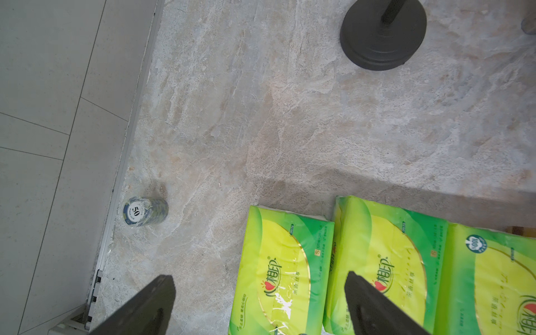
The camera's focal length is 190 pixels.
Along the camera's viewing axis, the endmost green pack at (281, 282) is 19.1 centimetres out.
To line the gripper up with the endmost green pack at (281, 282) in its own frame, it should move 2.2 centimetres to the right and 8.9 centimetres down.
